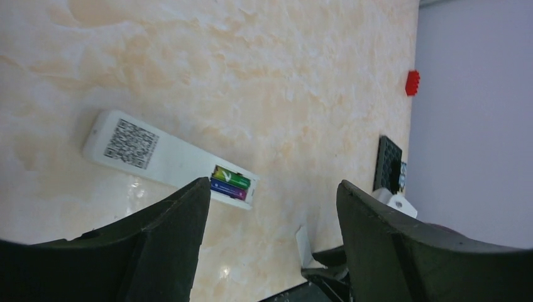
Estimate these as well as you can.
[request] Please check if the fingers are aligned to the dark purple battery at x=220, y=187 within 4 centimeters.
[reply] no
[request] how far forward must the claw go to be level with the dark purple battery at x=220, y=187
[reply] approximately 4.7 centimeters
